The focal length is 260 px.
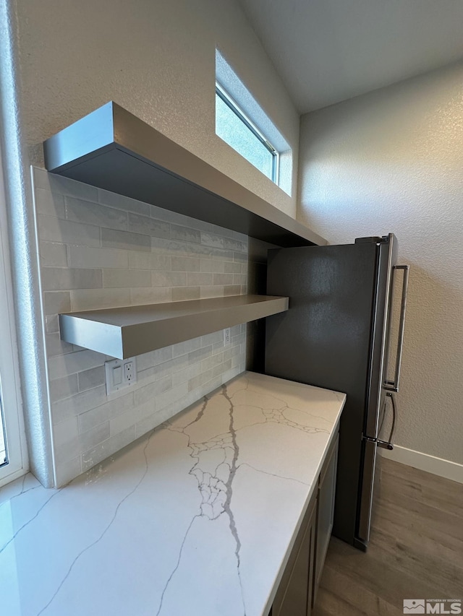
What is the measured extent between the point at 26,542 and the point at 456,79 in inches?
125

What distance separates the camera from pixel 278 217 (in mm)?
1228

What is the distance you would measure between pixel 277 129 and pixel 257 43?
50cm

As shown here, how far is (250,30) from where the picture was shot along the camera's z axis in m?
1.55

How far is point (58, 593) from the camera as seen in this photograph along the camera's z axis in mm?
524

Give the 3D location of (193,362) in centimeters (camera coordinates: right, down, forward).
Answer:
(-20, 28, 132)

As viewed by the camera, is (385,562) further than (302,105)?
No

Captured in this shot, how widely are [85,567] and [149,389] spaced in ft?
1.82

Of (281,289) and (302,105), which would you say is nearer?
(281,289)

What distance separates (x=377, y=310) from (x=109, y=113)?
1334mm

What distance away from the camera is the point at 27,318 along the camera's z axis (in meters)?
0.75

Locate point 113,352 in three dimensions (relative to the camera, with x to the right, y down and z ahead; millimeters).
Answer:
(-287, 109, 624)

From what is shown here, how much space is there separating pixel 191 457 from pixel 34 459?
0.50 m

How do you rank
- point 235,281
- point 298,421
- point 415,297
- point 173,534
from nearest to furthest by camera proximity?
point 173,534, point 298,421, point 235,281, point 415,297

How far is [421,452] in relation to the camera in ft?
6.77

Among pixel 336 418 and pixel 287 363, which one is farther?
pixel 287 363

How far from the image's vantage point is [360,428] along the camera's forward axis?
140 cm

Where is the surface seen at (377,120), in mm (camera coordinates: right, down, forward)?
(1154, -1481, 2025)

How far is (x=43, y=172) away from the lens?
2.31 ft

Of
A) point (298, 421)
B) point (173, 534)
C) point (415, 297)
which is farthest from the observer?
point (415, 297)

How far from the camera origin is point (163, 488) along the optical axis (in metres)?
0.80

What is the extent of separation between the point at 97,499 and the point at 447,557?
74.7 inches

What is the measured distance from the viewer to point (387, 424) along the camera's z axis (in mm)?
2162
